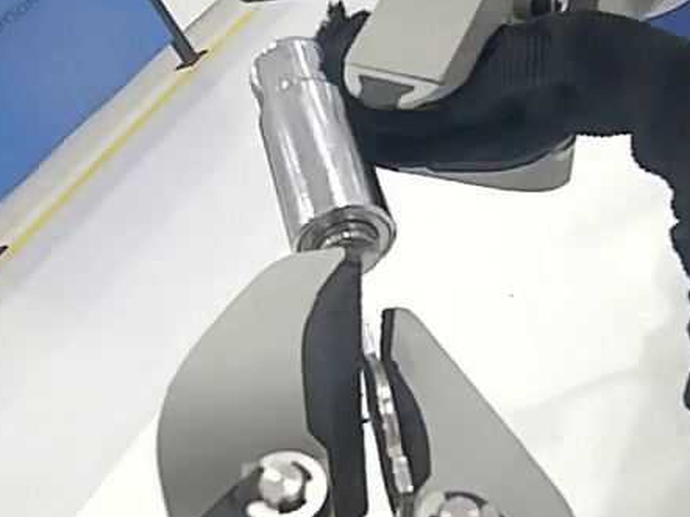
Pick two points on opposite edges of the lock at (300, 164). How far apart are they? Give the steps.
Real span ≈ 1.7 cm
Endpoints: (271, 176), (354, 143)
Span in pixels = √((354 - 271)² + (176 - 143)²) = 89 px
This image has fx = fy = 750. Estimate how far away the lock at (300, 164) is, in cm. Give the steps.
Depth = focal length × real span / span in pixels = 750 × 1.7 / 89 = 14.3 cm
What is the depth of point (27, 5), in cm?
302.5
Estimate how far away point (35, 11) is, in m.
3.047
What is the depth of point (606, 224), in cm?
51.6
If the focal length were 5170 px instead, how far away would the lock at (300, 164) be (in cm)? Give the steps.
Depth = focal length × real span / span in pixels = 5170 × 1.7 / 89 = 98.8 cm
